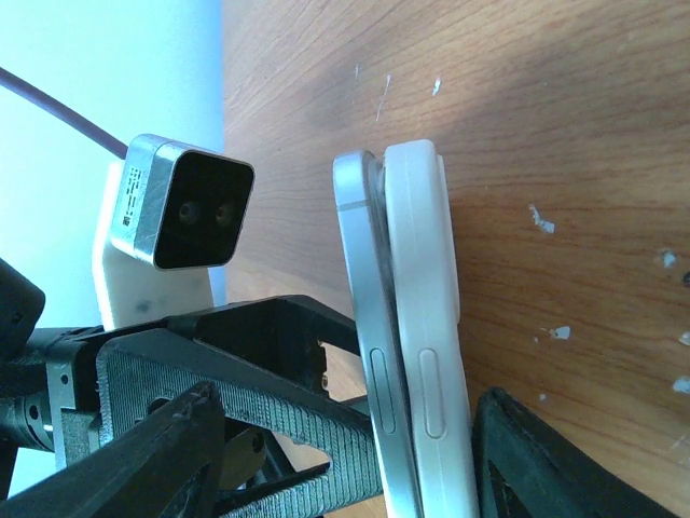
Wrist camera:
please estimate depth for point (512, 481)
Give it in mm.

77 mm.

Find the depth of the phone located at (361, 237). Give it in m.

0.088 m.

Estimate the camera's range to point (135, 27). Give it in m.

0.523 m.

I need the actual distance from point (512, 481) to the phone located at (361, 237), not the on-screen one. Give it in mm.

54 mm.

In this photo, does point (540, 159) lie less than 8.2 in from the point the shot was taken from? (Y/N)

Y.

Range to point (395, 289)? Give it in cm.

8.8 cm.

